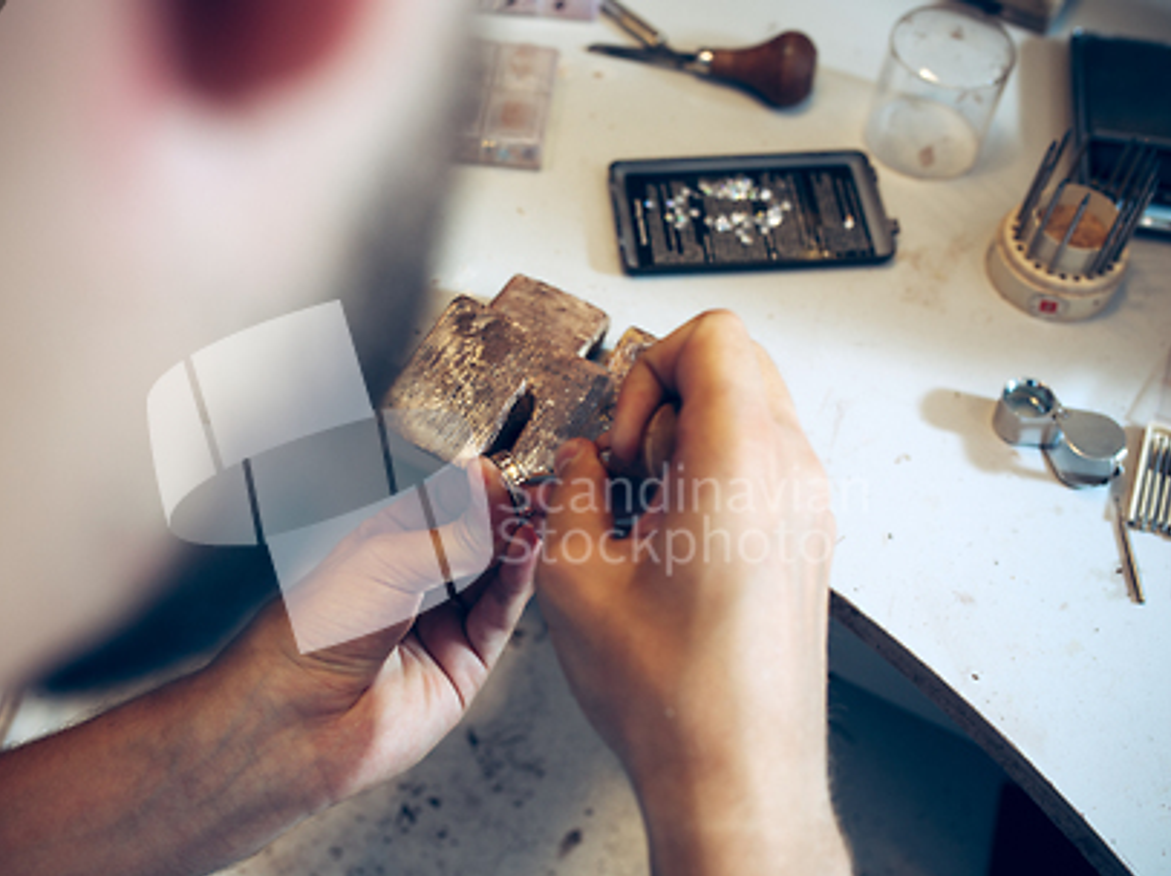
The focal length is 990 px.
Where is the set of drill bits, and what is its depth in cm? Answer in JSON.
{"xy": [1071, 231], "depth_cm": 38.5}
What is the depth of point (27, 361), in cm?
34.1
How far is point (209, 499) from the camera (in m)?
0.371
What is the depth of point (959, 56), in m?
0.447
